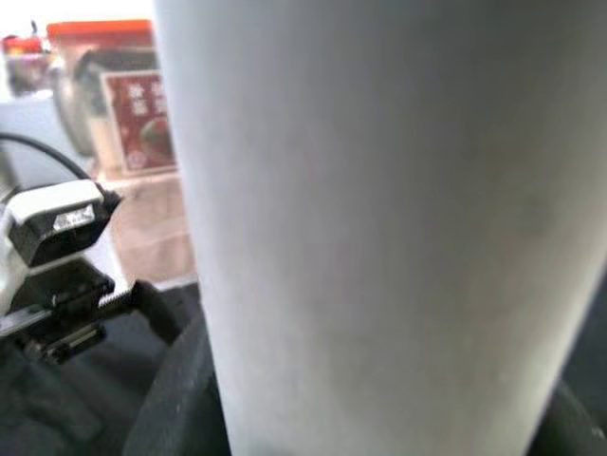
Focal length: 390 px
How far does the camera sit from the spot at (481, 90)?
Roughly 38 mm from the viewpoint.
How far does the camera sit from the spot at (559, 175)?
Roughly 43 mm from the viewpoint.
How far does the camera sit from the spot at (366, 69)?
Roughly 39 mm from the viewpoint.
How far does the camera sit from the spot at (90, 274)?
Roughly 276 mm from the viewpoint.
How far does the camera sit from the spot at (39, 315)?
Roughly 262 mm from the viewpoint.
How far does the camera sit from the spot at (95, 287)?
Roughly 274 mm from the viewpoint.
